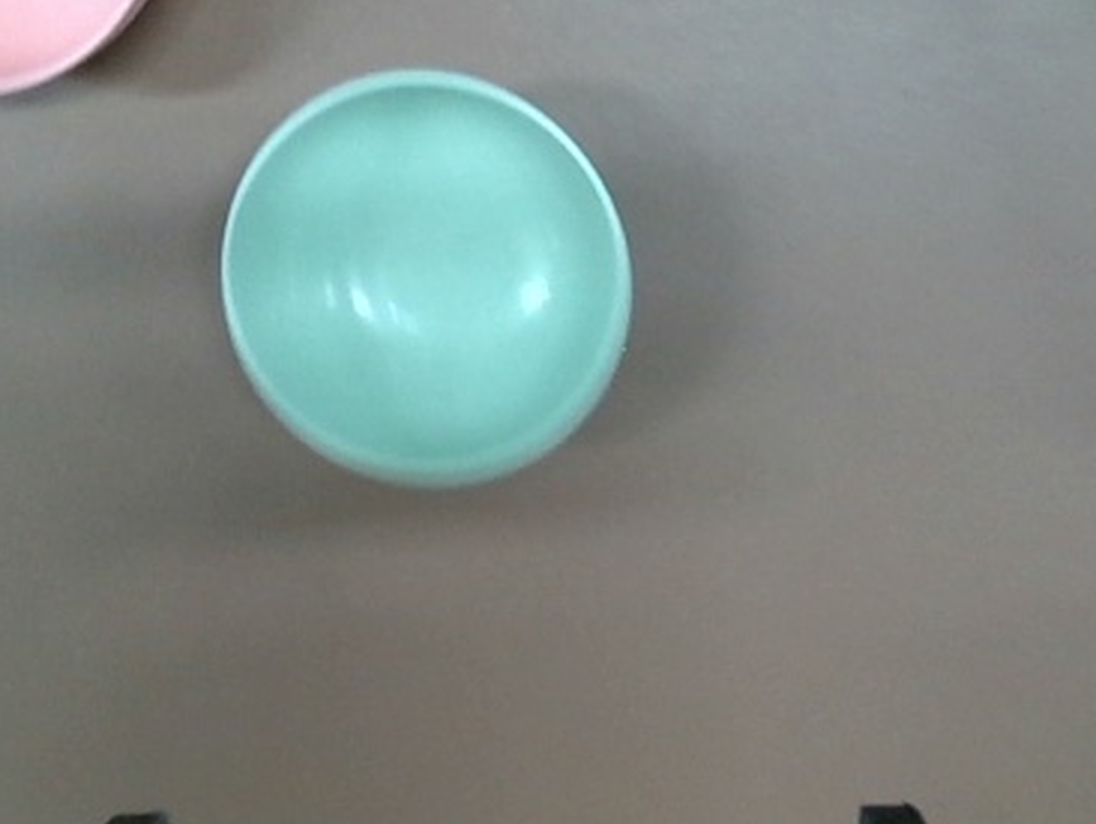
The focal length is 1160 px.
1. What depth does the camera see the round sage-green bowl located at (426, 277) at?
42.1 cm
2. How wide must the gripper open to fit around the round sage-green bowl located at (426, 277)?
13.8 cm
